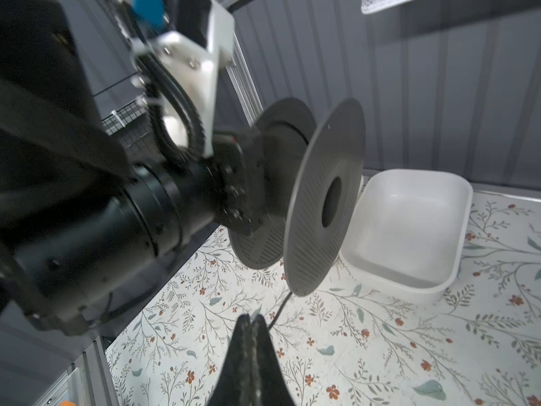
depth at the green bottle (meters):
Not in view.
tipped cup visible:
NO.
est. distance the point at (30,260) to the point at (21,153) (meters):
0.043
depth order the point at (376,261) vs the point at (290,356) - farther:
point at (376,261)
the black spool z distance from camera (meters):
0.224
